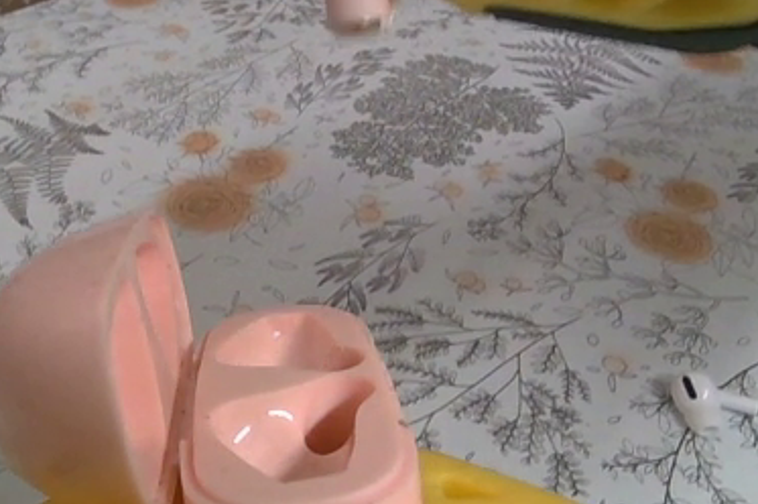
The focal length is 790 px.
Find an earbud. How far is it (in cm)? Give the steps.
Position in the image: (696, 393)
Edges: (699, 434), (720, 390)
Apparent size = √((720 − 699)² + (434 − 390)²) = 49 px
Real size ≈ 1.7 cm
Distance from the camera = focal length × real size ÷ apparent size = 790 × 1.7 ÷ 49 = 27.4 cm
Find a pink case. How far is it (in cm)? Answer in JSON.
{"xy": [271, 431], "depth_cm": 7.3}
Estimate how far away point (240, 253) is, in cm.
35.7
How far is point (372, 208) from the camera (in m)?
0.386
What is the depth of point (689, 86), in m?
0.498
